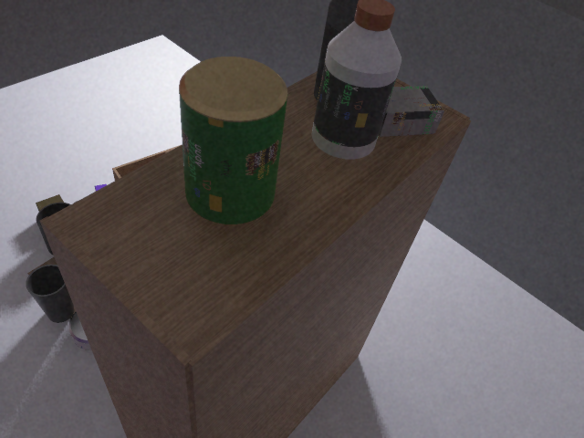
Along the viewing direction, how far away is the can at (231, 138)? 0.32 metres
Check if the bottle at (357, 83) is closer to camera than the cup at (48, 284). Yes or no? Yes
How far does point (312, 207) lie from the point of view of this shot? 0.42 metres
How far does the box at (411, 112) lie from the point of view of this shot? 0.48 metres
